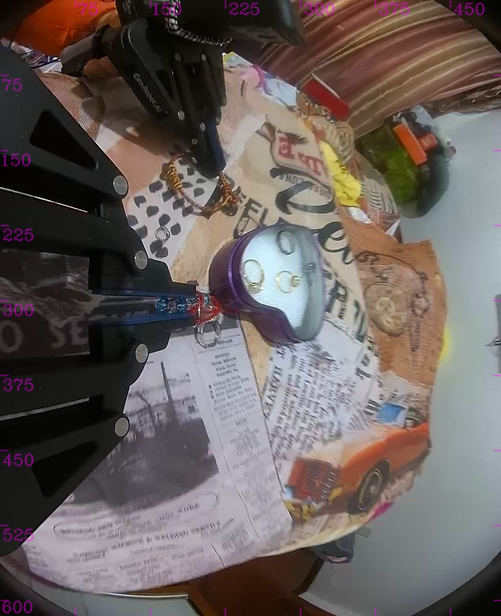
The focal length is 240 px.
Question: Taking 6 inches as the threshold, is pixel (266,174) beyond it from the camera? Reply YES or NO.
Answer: YES.

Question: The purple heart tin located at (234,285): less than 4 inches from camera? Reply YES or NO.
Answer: NO.

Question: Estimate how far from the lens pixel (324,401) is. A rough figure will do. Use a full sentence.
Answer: Measured from the camera, pixel (324,401) is 9 inches away.

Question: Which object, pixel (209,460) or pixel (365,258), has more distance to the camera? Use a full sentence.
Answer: Ranking pixel (209,460) and pixel (365,258) by depth, the farther comes out as pixel (365,258).

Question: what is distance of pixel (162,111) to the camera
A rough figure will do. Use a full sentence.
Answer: Relative to the camera, pixel (162,111) sits at a depth of 4 inches.

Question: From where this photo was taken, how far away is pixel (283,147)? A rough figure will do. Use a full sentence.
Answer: As far as I can tell, pixel (283,147) is 11 inches from the camera.

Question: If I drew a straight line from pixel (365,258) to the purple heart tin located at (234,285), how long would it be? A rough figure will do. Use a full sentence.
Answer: The 3D distance between pixel (365,258) and the purple heart tin located at (234,285) comes to 18 inches.

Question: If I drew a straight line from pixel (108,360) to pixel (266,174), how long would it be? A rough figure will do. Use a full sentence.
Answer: The Euclidean distance from pixel (108,360) to pixel (266,174) measures 10 inches.

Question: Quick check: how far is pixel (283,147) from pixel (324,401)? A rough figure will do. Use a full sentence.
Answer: Pixel (324,401) lies at a distance from pixel (283,147) of about 13 inches.

